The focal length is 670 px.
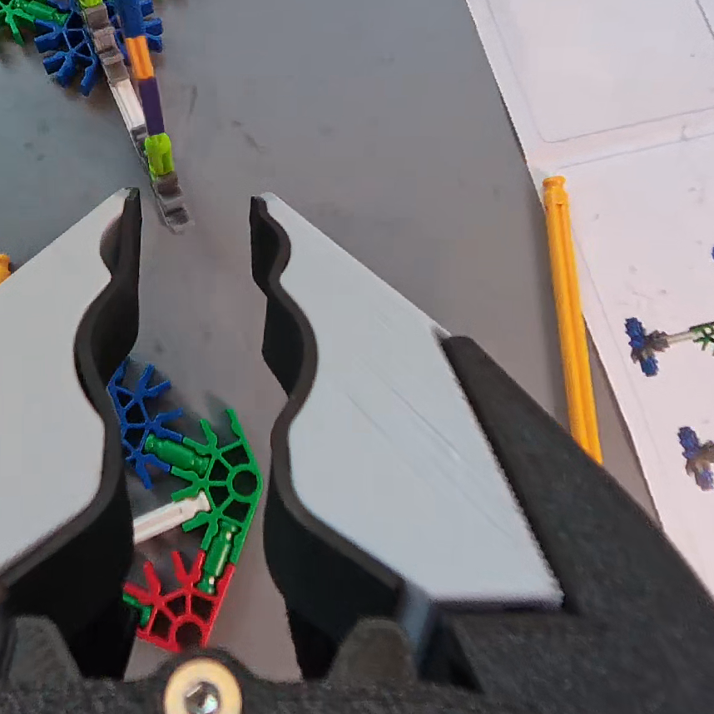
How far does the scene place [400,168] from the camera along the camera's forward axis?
201mm

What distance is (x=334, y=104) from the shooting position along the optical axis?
19.8 centimetres

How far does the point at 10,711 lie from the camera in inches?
1.97

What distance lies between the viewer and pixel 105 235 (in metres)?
0.110

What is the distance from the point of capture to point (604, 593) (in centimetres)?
7.4

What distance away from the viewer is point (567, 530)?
7.9 cm

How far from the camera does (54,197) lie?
17.5 centimetres

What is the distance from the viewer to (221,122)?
0.189m

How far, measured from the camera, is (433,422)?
0.088 metres
